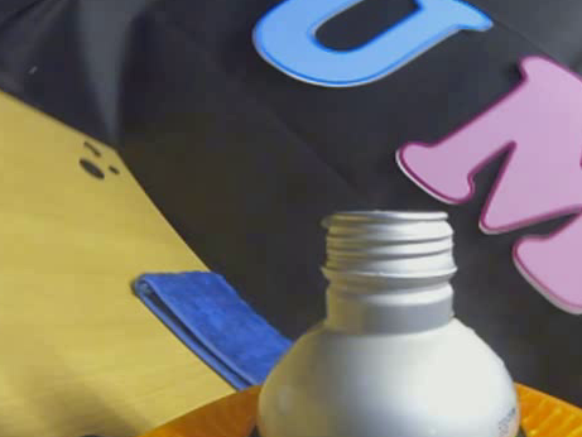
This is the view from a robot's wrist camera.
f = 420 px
Determine whether pixel [360, 81] is positioned at a distance of less than 1 metre from the camera. True or false?
True

What depth does the camera see pixel [397, 342] at? (in meters)
0.089 metres

how far is it pixel [59, 305] to pixel [543, 250]
(in meters)
0.546 metres

When you look at this photo, can you tell me which of the two, pixel [543, 250] or pixel [73, 334], is positioned farther away from the camera that took it?
Pixel [543, 250]

Work out how far pixel [59, 305] is from the camera's viewpoint. (in meters)
0.302 metres

Say the depth of pixel [195, 140]. (in meters)
0.633 metres

Judge whether pixel [371, 106] lies more than 1.3 metres away from the camera. True or false?
False

In three-dimensional space, how far apart are pixel [371, 106] and pixel [195, 140]? (in meters)
0.286 metres

